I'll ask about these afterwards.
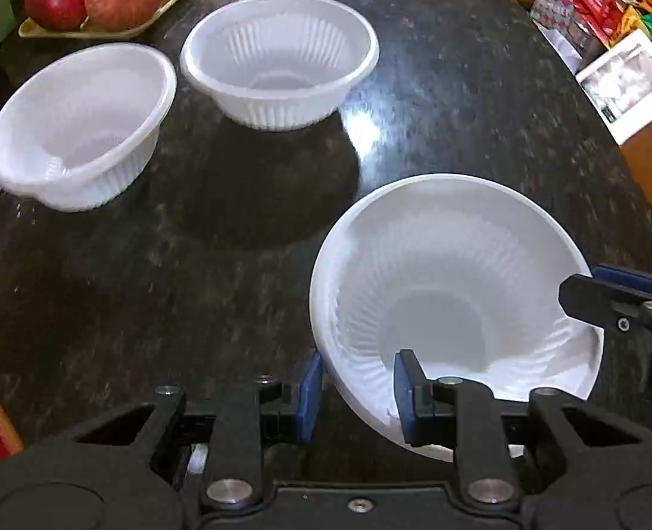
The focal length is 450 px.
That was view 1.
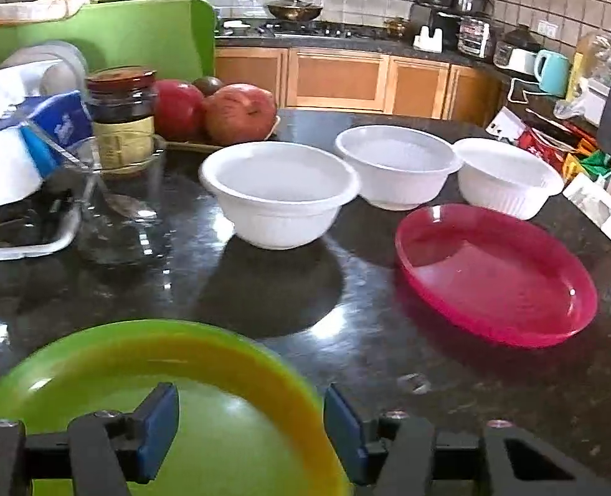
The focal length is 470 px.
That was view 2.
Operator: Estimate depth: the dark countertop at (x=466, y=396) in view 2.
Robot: 26.9 centimeters
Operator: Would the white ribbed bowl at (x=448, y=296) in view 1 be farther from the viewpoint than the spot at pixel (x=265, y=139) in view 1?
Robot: no
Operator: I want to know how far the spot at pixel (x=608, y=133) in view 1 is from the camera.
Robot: 32.2 centimeters
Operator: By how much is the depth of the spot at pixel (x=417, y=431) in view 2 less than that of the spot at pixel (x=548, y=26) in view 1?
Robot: 186.0 centimeters
